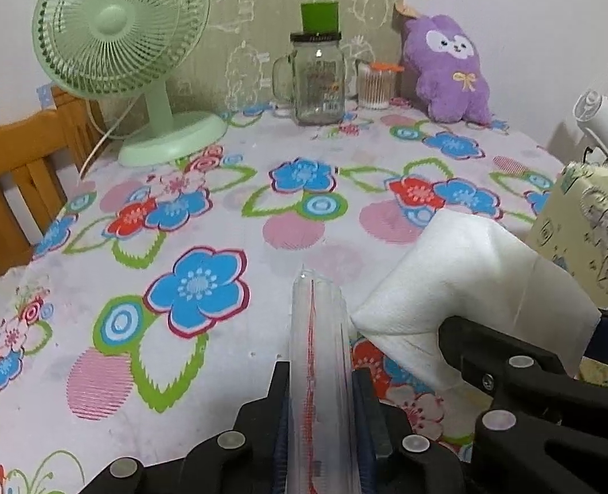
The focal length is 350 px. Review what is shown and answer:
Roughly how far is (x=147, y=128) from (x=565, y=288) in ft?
1.863

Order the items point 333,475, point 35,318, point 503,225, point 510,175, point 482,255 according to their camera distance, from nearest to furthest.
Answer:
point 333,475, point 482,255, point 35,318, point 503,225, point 510,175

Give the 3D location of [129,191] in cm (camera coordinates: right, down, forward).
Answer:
(-21.2, -7.2, 39.1)

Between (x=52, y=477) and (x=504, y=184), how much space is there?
49.0 centimetres

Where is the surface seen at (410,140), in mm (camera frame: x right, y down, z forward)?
(141, -146, 447)

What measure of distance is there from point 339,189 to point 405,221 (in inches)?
3.17

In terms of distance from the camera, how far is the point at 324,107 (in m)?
0.475

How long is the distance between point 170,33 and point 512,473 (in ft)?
1.431

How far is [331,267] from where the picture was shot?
0.864 feet

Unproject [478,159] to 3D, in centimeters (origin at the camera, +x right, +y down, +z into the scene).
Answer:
(21.9, -11.6, 40.1)

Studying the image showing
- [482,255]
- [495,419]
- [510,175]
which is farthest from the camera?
[510,175]

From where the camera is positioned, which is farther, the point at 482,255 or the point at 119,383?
the point at 119,383

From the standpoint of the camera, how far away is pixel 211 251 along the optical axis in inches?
11.38

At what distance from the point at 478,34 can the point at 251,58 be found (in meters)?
0.438

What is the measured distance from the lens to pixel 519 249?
110 millimetres

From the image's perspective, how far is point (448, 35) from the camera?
0.484 metres

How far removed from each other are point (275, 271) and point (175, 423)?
0.133 meters

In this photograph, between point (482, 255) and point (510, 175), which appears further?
point (510, 175)

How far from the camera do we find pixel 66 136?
0.509m

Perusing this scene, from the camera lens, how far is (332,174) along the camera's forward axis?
37.5cm

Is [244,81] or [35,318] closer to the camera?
[35,318]

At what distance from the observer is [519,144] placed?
45.2cm

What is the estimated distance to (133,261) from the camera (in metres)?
0.288
